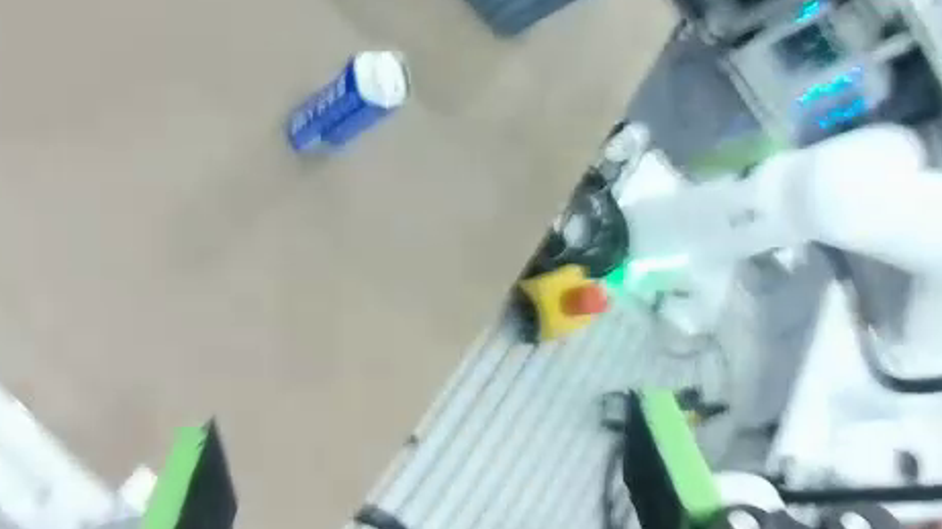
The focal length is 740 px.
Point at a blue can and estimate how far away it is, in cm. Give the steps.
Pixel: (368, 88)
Edges: (332, 81), (364, 128)
Span in the image = √((364 - 332)² + (128 - 81)²) = 57 px
True span ≈ 4.4 cm
Distance = focal length × true span / span in the image = 740 × 4.4 / 57 = 57.1 cm
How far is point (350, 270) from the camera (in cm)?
64.1
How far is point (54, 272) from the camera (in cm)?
51.4
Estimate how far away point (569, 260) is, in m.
0.918
